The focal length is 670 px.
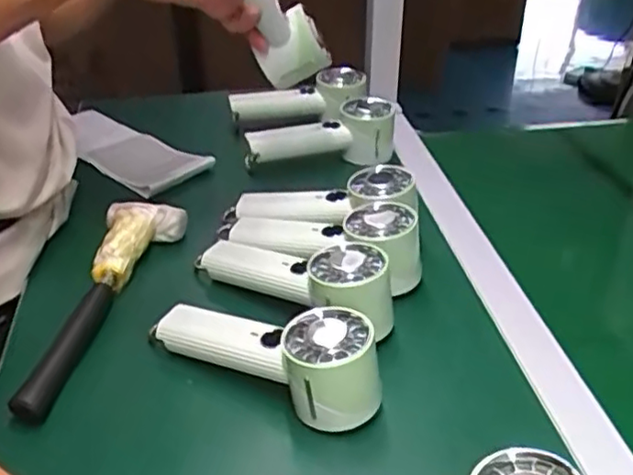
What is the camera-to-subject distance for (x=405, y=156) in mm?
829

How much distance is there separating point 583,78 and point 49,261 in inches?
98.67

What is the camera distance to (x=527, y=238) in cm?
132.2

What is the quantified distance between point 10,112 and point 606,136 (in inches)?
30.15

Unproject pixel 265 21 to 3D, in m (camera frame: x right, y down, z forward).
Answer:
(-0.045, -0.192, 0.592)

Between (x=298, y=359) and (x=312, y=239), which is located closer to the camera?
(x=298, y=359)

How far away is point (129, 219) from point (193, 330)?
0.152 m

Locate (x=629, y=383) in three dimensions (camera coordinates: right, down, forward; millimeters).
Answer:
(615, 287, 1308)

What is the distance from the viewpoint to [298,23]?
61.6cm

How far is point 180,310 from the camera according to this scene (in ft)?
1.731

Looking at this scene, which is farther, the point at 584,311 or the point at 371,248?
the point at 584,311

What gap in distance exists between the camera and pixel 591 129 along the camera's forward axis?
3.100 feet

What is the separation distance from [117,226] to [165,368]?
14.9cm

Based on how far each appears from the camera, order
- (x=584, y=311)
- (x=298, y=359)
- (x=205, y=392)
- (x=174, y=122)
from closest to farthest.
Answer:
1. (x=298, y=359)
2. (x=205, y=392)
3. (x=174, y=122)
4. (x=584, y=311)

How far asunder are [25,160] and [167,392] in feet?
0.757

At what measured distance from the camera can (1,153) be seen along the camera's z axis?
54.1 cm

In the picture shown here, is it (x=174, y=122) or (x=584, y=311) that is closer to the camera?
(x=174, y=122)

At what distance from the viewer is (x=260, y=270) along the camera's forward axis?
1.853 feet

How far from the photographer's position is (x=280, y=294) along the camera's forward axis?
55.8 centimetres

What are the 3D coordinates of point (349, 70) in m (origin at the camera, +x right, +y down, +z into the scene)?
(0.040, -0.206, 0.822)

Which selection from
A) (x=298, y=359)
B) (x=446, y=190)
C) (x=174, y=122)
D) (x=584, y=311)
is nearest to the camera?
(x=298, y=359)

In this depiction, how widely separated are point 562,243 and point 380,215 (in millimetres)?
788

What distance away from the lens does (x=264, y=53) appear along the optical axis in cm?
61.2
